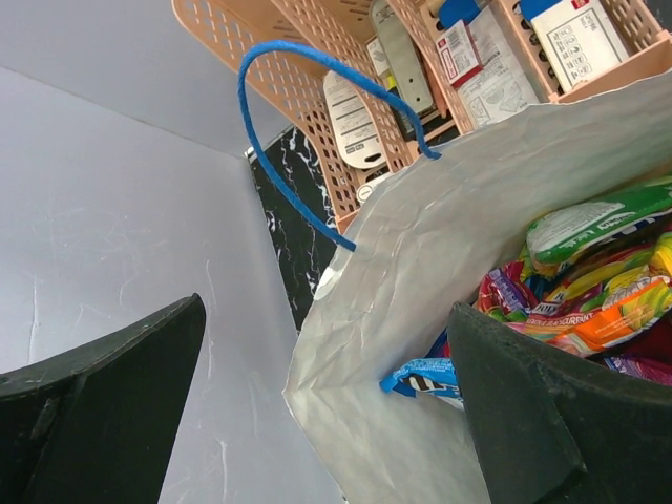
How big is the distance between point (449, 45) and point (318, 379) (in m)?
0.416

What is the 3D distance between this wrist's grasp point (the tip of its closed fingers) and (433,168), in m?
0.123

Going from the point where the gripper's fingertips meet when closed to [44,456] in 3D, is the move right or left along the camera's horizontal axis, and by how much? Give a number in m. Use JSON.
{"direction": "left", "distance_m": 0.045}

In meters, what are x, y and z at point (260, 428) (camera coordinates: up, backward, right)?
(-0.220, -0.517, -0.085)

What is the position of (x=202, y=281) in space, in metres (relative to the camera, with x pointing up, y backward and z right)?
(-0.036, -0.546, -0.168)

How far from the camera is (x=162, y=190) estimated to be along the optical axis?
0.560 m

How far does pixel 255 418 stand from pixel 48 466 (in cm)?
48.4

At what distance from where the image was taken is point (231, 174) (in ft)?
2.279

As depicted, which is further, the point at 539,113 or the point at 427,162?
the point at 427,162

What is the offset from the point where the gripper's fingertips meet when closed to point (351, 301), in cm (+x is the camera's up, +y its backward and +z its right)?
(-1.1, -11.7, 1.7)

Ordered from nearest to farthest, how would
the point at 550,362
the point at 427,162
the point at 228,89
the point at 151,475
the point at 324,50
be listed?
the point at 550,362, the point at 151,475, the point at 427,162, the point at 324,50, the point at 228,89

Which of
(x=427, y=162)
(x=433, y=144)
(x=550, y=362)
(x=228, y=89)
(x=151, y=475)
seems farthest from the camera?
(x=228, y=89)

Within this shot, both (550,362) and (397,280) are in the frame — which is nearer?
(550,362)

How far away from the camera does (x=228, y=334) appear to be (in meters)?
0.542

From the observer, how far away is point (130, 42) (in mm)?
478

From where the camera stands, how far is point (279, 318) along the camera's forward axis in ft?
2.024

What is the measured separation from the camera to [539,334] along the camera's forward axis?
289 millimetres

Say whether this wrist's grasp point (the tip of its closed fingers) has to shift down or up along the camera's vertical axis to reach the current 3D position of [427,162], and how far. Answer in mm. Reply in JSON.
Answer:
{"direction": "up", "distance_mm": 70}

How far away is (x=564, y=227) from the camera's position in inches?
10.81

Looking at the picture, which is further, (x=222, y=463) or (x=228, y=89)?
(x=228, y=89)

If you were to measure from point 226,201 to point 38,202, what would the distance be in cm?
27.2

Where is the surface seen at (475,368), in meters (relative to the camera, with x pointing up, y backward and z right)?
(-0.033, -0.118, 0.042)

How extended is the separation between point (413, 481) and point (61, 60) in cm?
56.4

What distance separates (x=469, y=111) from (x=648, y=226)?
0.254m

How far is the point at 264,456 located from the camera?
1.652ft

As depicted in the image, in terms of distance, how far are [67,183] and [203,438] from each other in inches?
12.70

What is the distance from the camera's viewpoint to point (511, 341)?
0.325 feet
